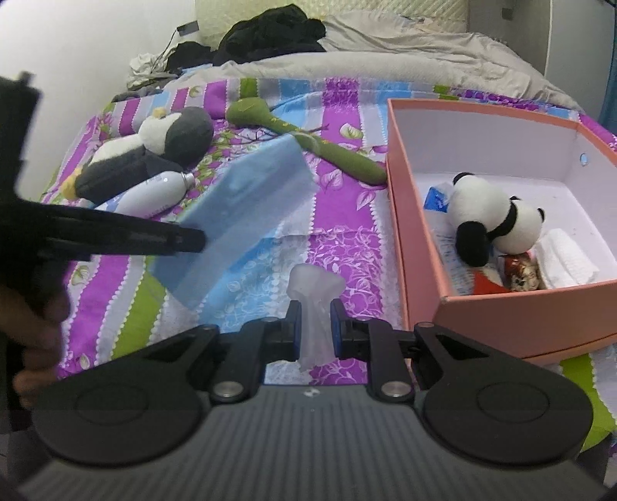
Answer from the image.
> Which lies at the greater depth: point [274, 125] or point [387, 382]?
point [274, 125]
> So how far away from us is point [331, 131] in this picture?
approx. 51.4 cm
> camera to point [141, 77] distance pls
approx. 142.4 cm
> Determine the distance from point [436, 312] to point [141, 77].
approx. 209.2 cm
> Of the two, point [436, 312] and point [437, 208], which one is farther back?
point [437, 208]
